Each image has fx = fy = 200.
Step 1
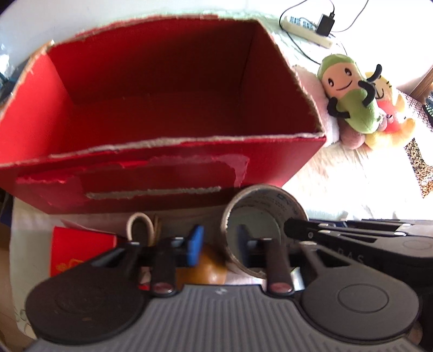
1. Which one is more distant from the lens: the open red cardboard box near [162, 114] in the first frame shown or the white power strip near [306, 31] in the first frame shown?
The white power strip
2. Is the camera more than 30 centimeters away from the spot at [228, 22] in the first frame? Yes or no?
No
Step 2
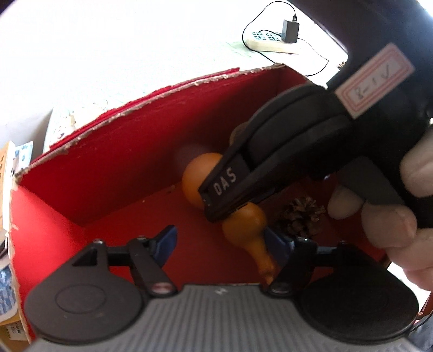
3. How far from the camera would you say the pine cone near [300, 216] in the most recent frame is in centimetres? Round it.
Approx. 18 centimeters
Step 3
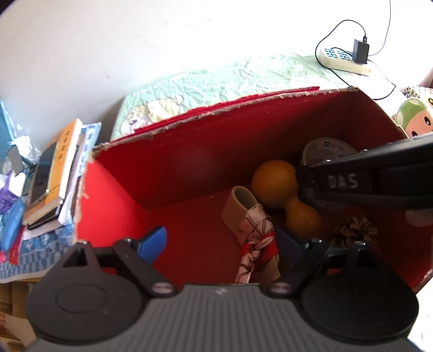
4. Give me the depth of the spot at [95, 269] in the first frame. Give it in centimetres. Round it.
Approx. 6 centimeters
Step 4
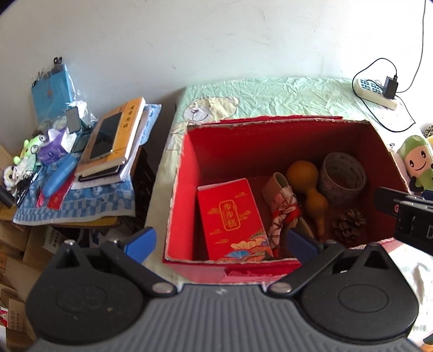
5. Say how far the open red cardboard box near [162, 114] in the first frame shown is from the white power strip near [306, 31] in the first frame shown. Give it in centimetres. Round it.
Approx. 50 centimeters
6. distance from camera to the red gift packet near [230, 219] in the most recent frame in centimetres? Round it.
Approx. 27 centimeters
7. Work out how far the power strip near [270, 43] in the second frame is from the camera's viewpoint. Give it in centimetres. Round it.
Approx. 44 centimeters
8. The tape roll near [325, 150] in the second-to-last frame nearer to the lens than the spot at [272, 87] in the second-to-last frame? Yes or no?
Yes
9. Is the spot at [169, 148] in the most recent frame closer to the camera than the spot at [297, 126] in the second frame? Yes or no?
No
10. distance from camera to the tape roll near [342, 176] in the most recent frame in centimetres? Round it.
Approx. 33 centimeters
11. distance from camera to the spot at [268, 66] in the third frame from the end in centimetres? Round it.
Approx. 17 centimeters
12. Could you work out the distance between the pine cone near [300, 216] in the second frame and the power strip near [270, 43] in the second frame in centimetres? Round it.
Approx. 48 centimeters
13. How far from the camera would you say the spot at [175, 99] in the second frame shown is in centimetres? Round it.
Approx. 15 centimeters
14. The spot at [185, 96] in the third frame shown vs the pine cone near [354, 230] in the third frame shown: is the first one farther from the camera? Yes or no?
Yes
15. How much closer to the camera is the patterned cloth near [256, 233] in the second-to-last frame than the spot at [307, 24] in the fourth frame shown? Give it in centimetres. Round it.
25 centimeters
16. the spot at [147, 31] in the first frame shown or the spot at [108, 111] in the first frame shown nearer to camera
The spot at [147, 31] in the first frame shown
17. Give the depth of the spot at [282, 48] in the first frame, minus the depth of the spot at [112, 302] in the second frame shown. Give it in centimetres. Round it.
34 centimeters
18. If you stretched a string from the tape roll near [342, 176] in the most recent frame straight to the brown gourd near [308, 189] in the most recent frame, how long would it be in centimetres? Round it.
Approx. 10 centimeters
